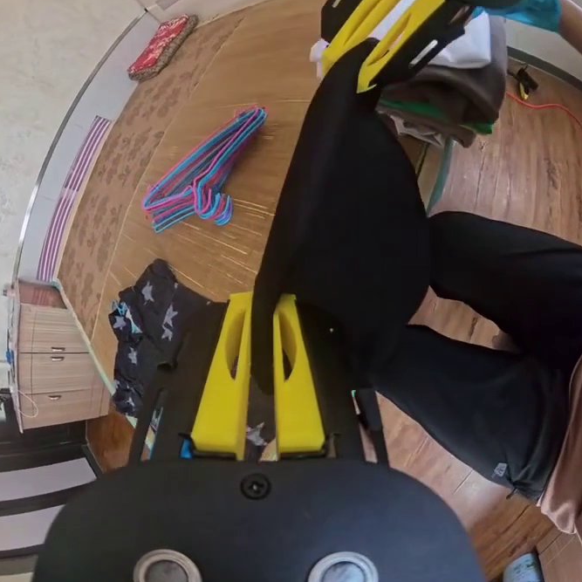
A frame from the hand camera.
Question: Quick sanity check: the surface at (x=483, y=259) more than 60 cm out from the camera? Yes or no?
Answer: No.

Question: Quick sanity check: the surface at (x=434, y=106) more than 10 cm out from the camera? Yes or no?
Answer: Yes.

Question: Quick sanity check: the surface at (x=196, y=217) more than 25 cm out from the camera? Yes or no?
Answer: Yes.

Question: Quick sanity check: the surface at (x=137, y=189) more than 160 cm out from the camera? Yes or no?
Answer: No.

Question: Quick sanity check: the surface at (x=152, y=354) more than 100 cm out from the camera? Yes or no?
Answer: No.

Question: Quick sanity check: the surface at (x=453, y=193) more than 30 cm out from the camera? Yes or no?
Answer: Yes.

